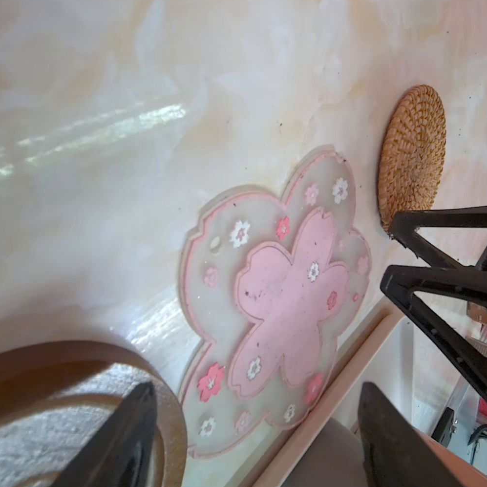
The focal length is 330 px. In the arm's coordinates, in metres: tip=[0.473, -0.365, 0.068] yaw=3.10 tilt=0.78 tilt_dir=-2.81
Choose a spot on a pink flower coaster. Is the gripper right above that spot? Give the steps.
Pink flower coaster: at (281, 256)
Spot straight below the gripper: (170, 329)
Error right in the image ≈ 0.062 m
Error up in the image ≈ 0.014 m
Image right, in the arm's axes = (cos(yaw), sin(yaw)) = (cos(3.10), sin(3.10)) = (-0.999, 0.042)
Image up, in the arm's axes = (-sin(yaw), cos(yaw)) = (-0.042, -0.999)
Move = error right × image right + error up × image up = 0.062 × (-0.999, 0.042) + 0.014 × (-0.042, -0.999) = (-0.063, -0.011) m
New position = tip + move = (0.473, -0.365) + (-0.063, -0.011) = (0.410, -0.376) m
Distance to move = √((-0.063)² + (-0.011)²) = 0.064 m
Lined up (within 0.02 m)? 0.064 ≥ 0.02, so no
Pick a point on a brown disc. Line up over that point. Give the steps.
Brown disc: at (415, 137)
Spot straight below the gripper: (170, 329)
Error right in the image ≈ 0.193 m
Error up in the image ≈ 0.068 m
Image right, in the arm's axes = (cos(yaw), sin(yaw)) = (cos(3.10), sin(3.10)) = (-0.999, 0.042)
Image up, in the arm's axes = (-sin(yaw), cos(yaw)) = (-0.042, -0.999)
Move = error right × image right + error up × image up = 0.193 × (-0.999, 0.042) + 0.068 × (-0.042, -0.999) = (-0.196, -0.060) m
New position = tip + move = (0.473, -0.365) + (-0.196, -0.060) = (0.277, -0.425) m
Distance to move = √((-0.196)² + (-0.060)²) = 0.205 m
Lined up already (within 0.02 m)? 0.205 ≥ 0.02, so no
